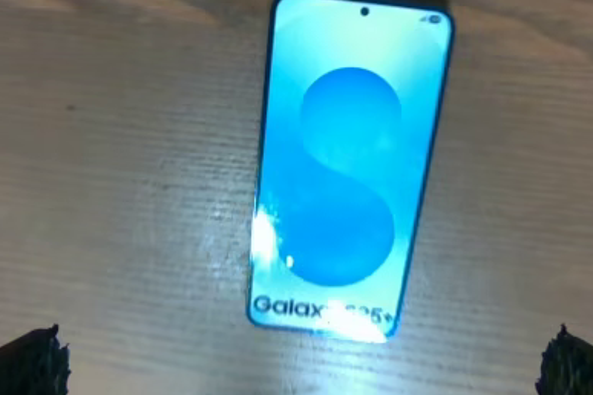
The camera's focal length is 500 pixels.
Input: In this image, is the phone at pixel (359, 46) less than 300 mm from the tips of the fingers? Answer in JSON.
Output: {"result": true}
